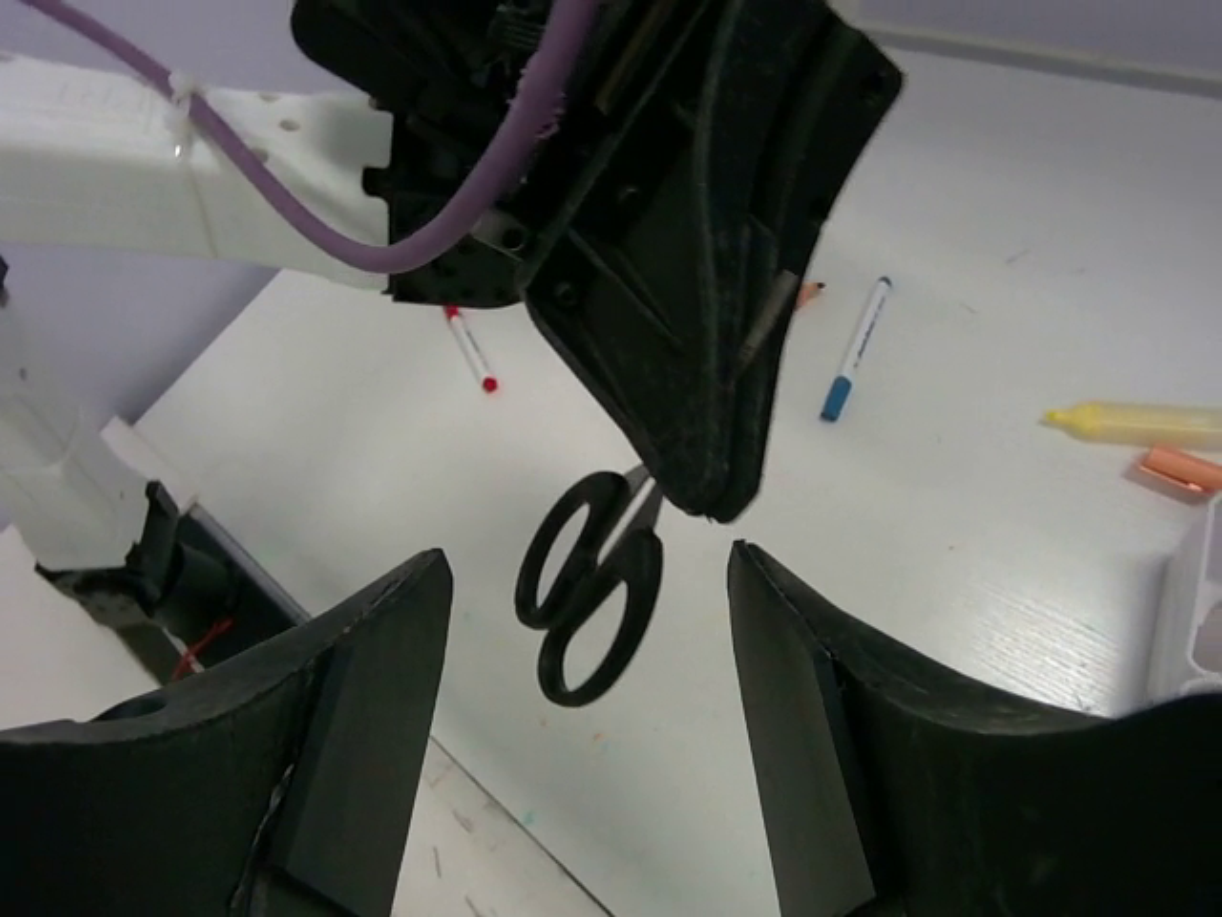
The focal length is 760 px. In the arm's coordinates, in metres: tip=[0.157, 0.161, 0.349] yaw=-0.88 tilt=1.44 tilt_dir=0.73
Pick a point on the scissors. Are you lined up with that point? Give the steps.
Scissors: at (587, 581)
Going straight down, the gripper lands at: (642, 625)
Gap right in the image ~ -0.015 m
Gap up in the image ~ 0.014 m
Image right, in the arm's axes = (cos(yaw), sin(yaw)) = (cos(-0.88), sin(-0.88)) = (0.637, -0.771)
Image up, in the arm's axes = (-sin(yaw), cos(yaw)) = (0.771, 0.637)
Move = gap right * image right + gap up * image up = -0.015 * (0.637, -0.771) + 0.014 * (0.771, 0.637) = (0.001, 0.020) m
Target = tip + move = (0.157, 0.161) + (0.001, 0.020) = (0.158, 0.181) m
Length of the move = sqrt(0.001**2 + 0.020**2) = 0.02002 m
Lined up (within 0.02 m)? 0.02002 >= 0.02, so no
